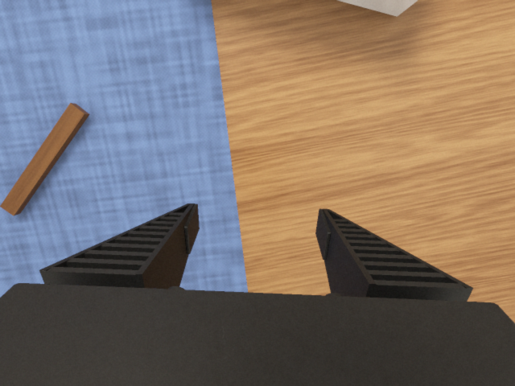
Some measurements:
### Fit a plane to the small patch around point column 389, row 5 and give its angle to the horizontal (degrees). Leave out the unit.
90

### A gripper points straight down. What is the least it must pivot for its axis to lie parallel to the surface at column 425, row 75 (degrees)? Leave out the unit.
90

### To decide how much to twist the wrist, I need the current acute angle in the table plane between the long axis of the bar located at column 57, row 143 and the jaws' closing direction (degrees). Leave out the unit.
52

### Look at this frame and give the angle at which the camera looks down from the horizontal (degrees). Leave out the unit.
77

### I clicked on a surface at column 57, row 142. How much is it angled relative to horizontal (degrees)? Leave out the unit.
1

